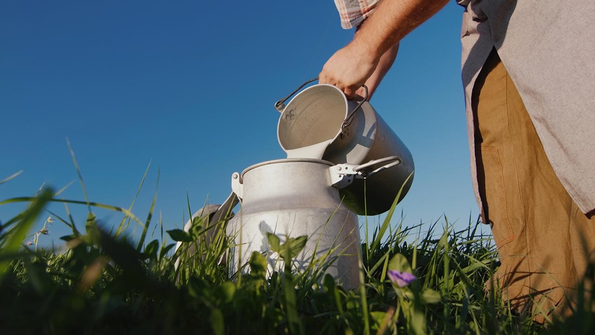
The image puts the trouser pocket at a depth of 108 cm.
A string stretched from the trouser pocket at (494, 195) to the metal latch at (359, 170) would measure 26 cm.
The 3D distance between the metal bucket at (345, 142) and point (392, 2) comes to 28 cm.
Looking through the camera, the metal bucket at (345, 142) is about 113 cm away.
